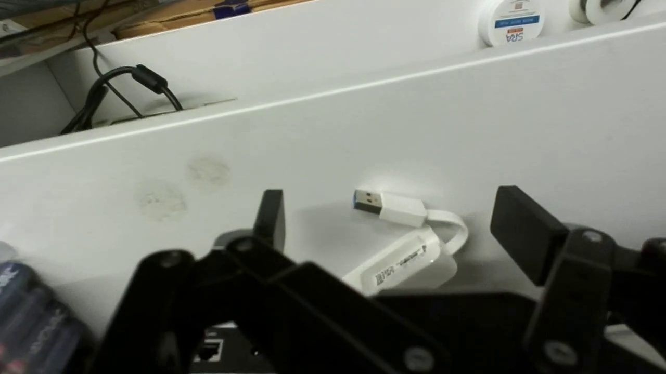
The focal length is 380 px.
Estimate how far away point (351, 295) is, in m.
0.09
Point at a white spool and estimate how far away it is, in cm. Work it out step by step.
Pixel: (512, 18)
Endpoints: (478, 23), (543, 23)
Span in the image = 543 - 478 = 65 px
Physical span: about 7.1 cm
Distance from the camera = focal length * physical span / span in the image = 380 * 7.1 / 65 = 41.5 cm
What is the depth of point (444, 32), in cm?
44.7
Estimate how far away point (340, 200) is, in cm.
17.7
